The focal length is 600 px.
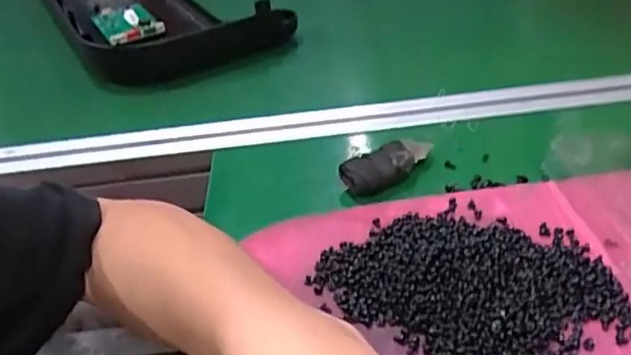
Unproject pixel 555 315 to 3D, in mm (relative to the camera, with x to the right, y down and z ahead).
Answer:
(121, 70, 298)

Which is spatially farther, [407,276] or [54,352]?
[54,352]

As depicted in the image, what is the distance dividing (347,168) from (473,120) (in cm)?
12.3

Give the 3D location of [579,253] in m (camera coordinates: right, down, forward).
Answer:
(0.147, 0.042, 0.328)

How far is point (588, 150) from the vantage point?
402 millimetres

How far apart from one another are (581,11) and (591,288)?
0.610 metres

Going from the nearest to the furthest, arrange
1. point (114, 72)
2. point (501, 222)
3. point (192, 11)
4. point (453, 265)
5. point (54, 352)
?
point (453, 265) < point (501, 222) < point (114, 72) < point (192, 11) < point (54, 352)

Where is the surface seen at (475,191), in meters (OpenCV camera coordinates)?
(0.104, 0.009, 0.386)

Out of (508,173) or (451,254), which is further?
(508,173)

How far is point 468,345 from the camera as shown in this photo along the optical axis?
0.285 m

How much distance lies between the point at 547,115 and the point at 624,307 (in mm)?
203

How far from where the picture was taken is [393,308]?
0.310m

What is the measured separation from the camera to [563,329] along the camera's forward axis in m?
0.294

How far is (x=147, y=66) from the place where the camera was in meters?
0.615

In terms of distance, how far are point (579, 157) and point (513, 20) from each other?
43.6 cm

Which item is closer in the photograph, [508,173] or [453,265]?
[453,265]

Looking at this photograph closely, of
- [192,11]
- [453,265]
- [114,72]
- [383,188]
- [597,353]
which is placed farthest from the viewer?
[192,11]

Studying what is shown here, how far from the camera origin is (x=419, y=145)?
0.436 meters

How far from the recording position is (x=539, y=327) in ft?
0.960

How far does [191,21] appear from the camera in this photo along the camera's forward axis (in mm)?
730

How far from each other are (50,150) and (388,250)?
32.3 cm

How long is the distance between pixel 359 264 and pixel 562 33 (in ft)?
2.087

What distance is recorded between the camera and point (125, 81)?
0.611 meters
